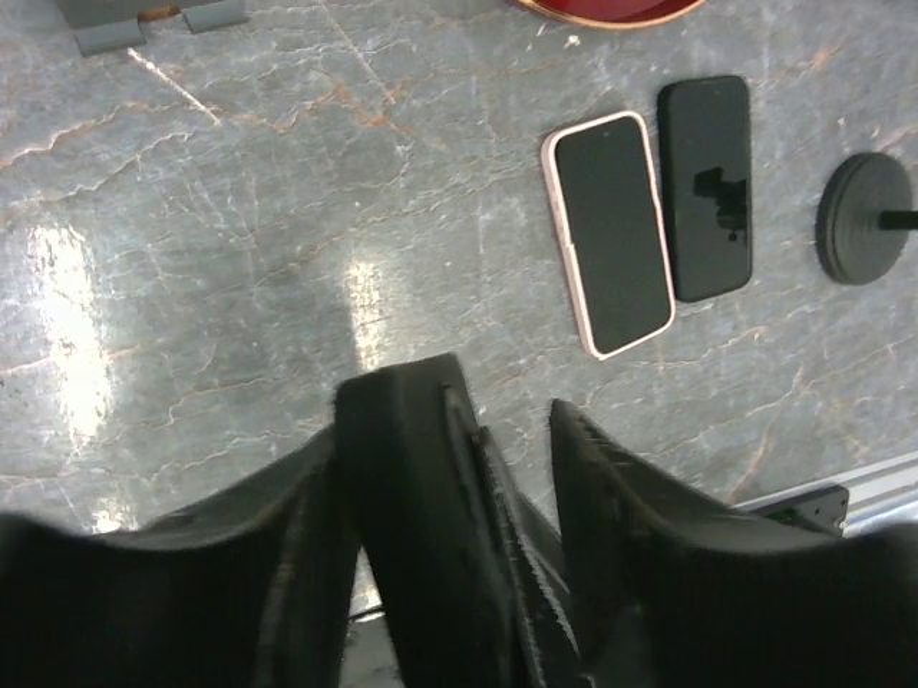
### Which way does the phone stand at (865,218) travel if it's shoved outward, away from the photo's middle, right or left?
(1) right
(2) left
1

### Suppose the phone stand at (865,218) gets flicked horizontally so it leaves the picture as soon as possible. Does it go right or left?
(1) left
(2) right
2

